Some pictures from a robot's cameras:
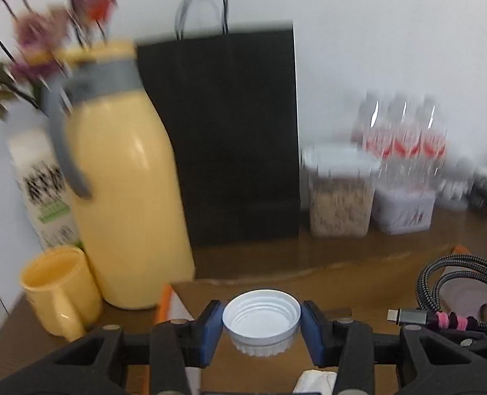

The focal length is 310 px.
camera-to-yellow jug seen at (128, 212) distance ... 32 cm.
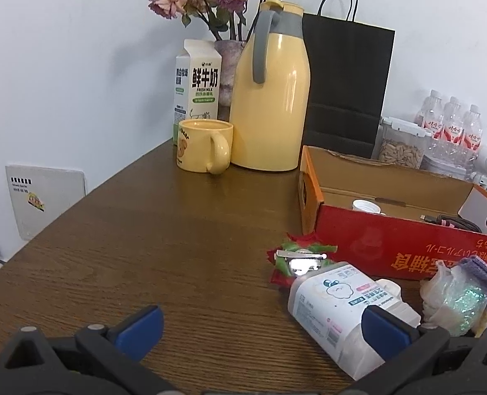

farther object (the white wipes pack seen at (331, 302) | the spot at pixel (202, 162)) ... The spot at pixel (202, 162).
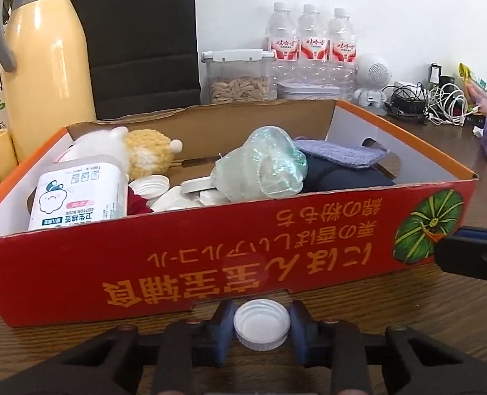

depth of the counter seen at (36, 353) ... 14 cm.
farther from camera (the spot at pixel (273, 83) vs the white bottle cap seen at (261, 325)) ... The spot at pixel (273, 83).
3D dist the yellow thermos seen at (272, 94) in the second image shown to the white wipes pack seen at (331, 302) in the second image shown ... 39 cm.
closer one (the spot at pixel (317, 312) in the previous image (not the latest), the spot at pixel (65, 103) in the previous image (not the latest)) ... The spot at pixel (317, 312) in the previous image (not the latest).
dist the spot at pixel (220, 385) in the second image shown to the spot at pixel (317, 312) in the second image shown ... 8 cm.
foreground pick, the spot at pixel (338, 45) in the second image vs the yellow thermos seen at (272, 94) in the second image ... The yellow thermos seen at (272, 94) in the second image.
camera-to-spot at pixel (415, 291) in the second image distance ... 27 cm.
